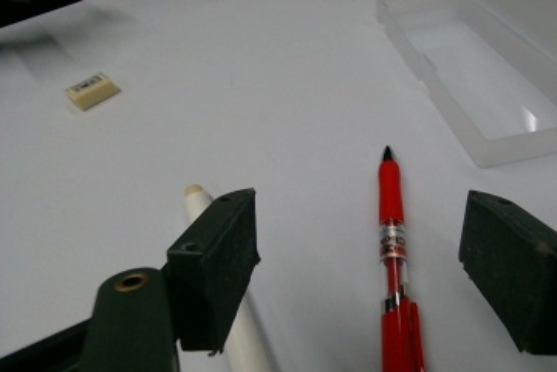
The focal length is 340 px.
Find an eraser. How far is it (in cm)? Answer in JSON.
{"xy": [95, 89], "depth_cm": 27.4}
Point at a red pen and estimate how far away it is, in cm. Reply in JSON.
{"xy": [395, 324], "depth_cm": 12.5}
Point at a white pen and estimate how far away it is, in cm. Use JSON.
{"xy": [245, 351], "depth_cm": 13.2}
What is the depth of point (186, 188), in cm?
18.9
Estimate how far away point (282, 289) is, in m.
0.148
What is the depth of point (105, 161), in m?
0.226
